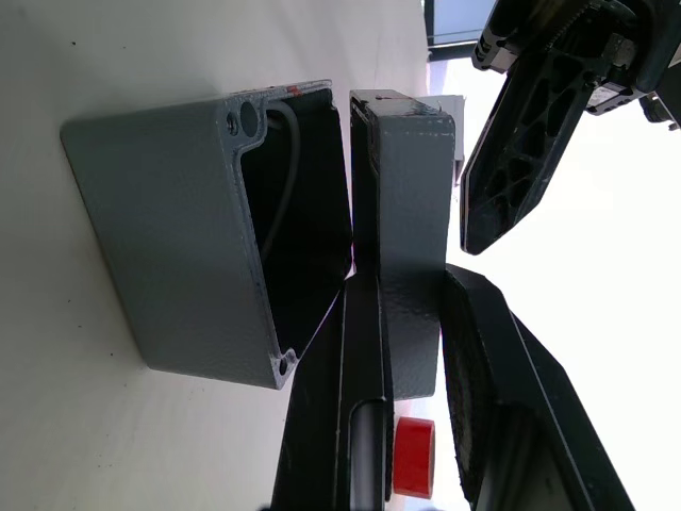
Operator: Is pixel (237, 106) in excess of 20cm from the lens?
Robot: no
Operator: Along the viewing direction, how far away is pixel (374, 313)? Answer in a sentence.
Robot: Pixel (374, 313) sits about 7.5cm away.
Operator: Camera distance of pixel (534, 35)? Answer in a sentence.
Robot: That's 13.5cm.
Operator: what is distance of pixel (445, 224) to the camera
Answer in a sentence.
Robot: The depth is 8.8cm.
